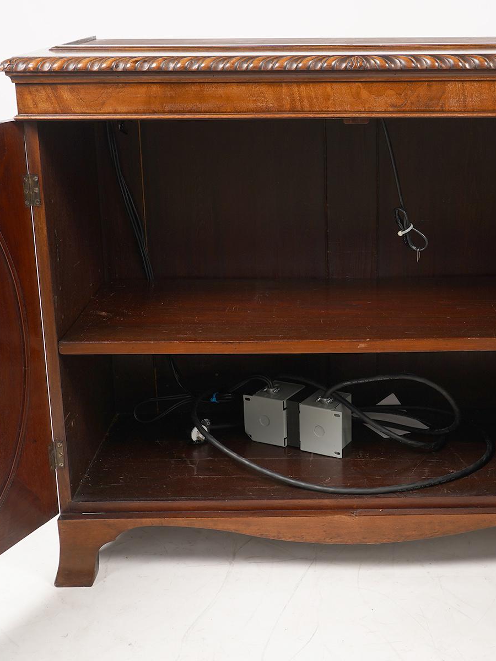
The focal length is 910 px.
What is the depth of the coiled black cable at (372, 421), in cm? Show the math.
Endpoints: (338, 383), (458, 427)
Physical size ≈ 26.6 cm
Size in pixels = √((458 - 338)² + (427 - 383)²) = 128 px
Distance from the camera = focal length · physical size / size in pixels = 910 · 26.6 / 128 = 189.1 cm
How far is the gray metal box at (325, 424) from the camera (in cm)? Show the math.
Endpoints: (319, 391), (319, 454)
Physical size ≈ 13.2 cm
Size in pixels = 454 - 391 = 63 px
Distance from the camera = focal length · physical size / size in pixels = 910 · 13.2 / 63 = 190.7 cm
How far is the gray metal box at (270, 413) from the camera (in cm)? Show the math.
Endpoints: (275, 381), (275, 445)
Physical size ≈ 13.8 cm
Size in pixels = 445 - 381 = 64 px
Distance from the camera = focal length · physical size / size in pixels = 910 · 13.8 / 64 = 196.2 cm
